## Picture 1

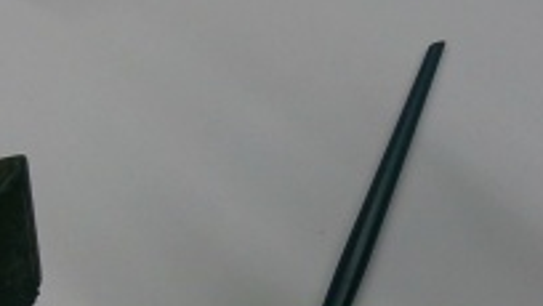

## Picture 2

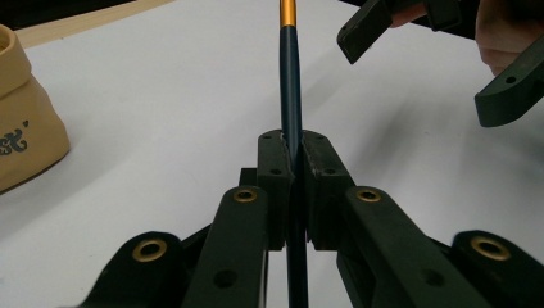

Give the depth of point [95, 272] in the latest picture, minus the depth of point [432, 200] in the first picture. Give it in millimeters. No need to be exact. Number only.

-41

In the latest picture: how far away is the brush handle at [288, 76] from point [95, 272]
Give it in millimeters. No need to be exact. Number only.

141

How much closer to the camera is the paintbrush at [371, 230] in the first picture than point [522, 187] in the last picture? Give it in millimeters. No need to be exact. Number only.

40

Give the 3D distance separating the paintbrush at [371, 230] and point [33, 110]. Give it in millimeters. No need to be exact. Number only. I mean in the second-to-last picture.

123

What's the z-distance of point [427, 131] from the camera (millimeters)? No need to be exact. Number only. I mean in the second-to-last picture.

197

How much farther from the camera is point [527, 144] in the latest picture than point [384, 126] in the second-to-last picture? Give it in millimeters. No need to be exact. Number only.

61

